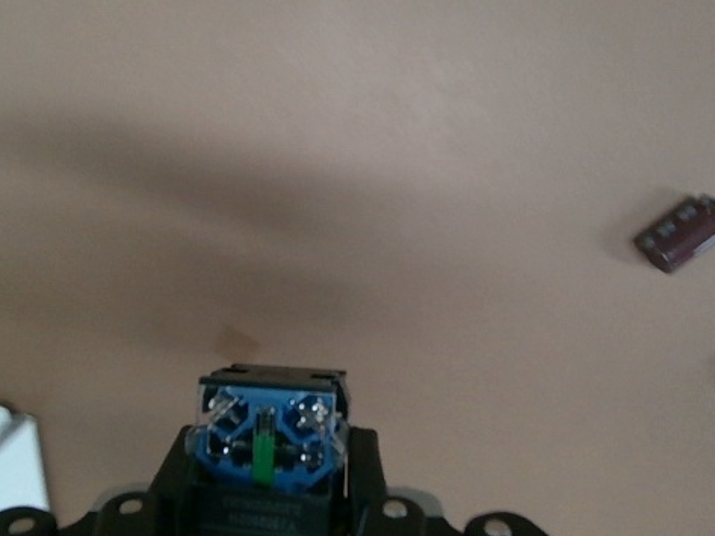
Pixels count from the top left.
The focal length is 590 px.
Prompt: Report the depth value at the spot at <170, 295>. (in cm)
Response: approximately 41.2 cm

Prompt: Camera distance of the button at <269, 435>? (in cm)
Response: approximately 14.3 cm

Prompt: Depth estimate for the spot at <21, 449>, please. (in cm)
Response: approximately 40.3 cm

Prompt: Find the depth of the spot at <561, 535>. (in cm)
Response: approximately 47.5 cm

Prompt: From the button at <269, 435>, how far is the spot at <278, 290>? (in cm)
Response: approximately 27.5 cm

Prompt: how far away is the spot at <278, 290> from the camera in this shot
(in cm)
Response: approximately 41.5 cm

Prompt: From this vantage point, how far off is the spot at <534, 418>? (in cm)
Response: approximately 44.9 cm

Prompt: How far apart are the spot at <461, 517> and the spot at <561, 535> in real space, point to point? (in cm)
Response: approximately 8.1 cm

